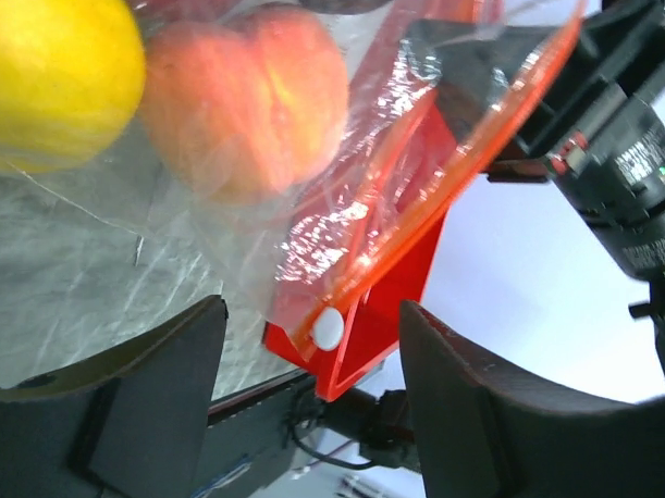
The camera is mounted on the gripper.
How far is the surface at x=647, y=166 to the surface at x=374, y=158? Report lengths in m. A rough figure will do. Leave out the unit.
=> 0.14
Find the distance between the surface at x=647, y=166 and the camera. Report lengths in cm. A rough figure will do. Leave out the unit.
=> 21
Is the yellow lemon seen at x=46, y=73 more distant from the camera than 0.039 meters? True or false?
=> True
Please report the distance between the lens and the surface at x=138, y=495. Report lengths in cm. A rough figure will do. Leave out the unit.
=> 8
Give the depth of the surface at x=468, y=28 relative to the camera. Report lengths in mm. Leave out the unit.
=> 166
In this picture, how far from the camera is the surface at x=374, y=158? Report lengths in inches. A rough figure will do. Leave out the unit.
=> 7
